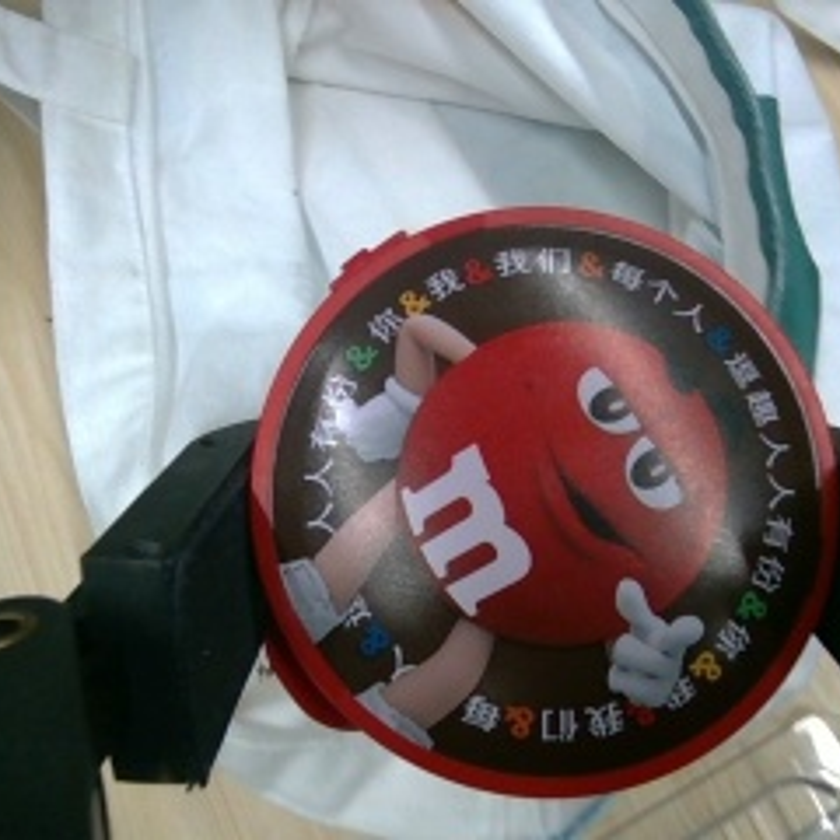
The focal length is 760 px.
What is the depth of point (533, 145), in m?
0.300
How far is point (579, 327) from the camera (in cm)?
8.0
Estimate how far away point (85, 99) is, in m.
0.250
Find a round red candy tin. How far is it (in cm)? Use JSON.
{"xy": [540, 470], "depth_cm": 7.9}
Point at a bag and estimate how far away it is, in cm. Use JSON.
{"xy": [267, 131], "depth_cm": 27.6}
